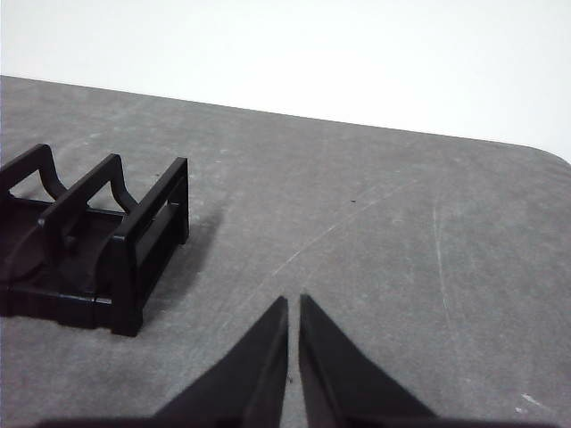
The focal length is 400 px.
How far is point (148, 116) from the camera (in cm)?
61.7
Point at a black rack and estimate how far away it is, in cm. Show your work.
Location: (82, 267)
Opposite edges: (82, 326), (98, 165)
Span in pixels = √((98 - 82)² + (326 - 165)²) = 162 px
True span ≈ 11.4 cm
Distance from the camera = focal length · true span / span in pixels = 400 · 11.4 / 162 = 28.1 cm
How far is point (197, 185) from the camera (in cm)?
45.0
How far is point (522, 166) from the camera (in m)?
0.635
